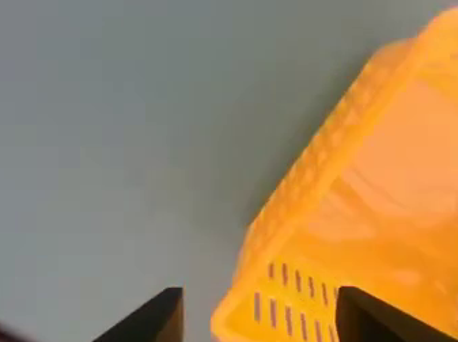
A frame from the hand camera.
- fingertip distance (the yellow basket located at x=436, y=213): 12.4 cm.
